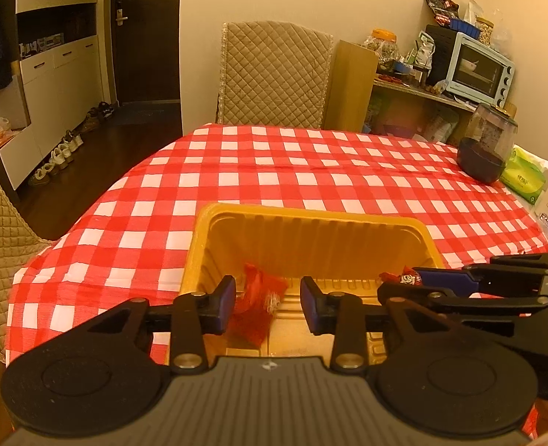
1. At what distance from the camera does the surface at (209, 329) appear (cm)? No need to be exact. Say it as you would aloud.
ten centimetres
2. the depth at the surface at (422, 131) (cm)? No need to be exact. Say it as you would aloud.
one hundred twenty-seven centimetres
3. Work out which of the surface at (430, 340) and the surface at (240, 275) is closer to the camera.
the surface at (430, 340)
4. How far is the surface at (425, 180) from me, looking through this camera (cm)? No need to be exact. Say it as you would aloud.
forty-three centimetres
5. Give me the range from the camera to the surface at (481, 158). [cm] No need to be exact. Say it as you would aloud.
forty-five centimetres
6. Find the distance between the surface at (222, 242) and the camera. [cm] No need to be exact. Say it as you would aloud.
twenty-three centimetres
7. Please determine how far apart the surface at (240, 275) and the surface at (425, 180) are. [cm] No need to be exact. Say it as you would aloud.
thirty-seven centimetres
